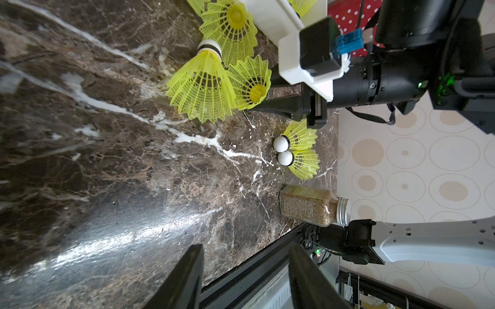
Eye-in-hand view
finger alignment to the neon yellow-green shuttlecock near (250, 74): 0.2 inches to the right; 2.9 inches up.
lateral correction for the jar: Right.
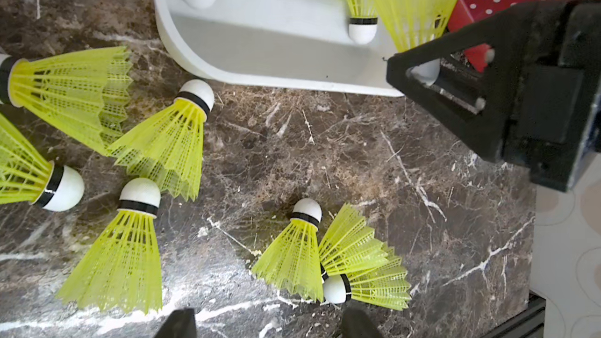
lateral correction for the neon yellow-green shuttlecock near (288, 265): Right.
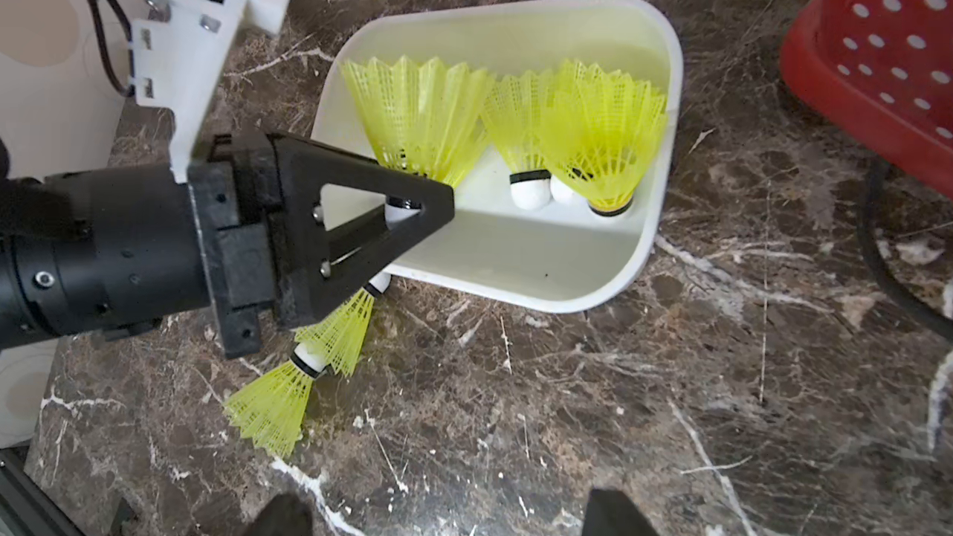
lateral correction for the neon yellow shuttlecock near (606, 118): Right.
